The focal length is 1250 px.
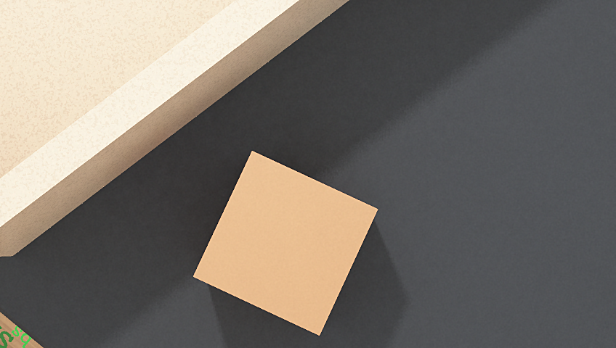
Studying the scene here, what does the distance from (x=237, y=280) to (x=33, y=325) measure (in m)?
0.098

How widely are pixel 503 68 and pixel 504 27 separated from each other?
0.053 ft

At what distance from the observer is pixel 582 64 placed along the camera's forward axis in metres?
0.496

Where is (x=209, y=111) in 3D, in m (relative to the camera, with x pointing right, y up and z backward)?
(-0.039, 0.025, -0.495)

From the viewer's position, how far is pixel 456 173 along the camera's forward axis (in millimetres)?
494

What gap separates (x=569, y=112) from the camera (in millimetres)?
495

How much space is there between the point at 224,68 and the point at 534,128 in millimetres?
132

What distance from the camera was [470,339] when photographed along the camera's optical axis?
0.490 metres

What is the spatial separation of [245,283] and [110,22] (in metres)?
0.124

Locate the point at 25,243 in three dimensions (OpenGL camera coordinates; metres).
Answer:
(-0.110, -0.027, -0.487)

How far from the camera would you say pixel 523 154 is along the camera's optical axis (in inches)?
19.45

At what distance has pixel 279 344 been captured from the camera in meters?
0.490

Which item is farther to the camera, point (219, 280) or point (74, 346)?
point (74, 346)

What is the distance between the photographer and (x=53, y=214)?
18.52 inches

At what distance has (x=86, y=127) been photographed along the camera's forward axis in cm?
41.9

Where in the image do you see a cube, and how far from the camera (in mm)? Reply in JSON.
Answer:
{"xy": [285, 243], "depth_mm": 443}

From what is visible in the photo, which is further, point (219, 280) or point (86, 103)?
point (86, 103)

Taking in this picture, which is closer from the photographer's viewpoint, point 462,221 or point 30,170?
point 30,170
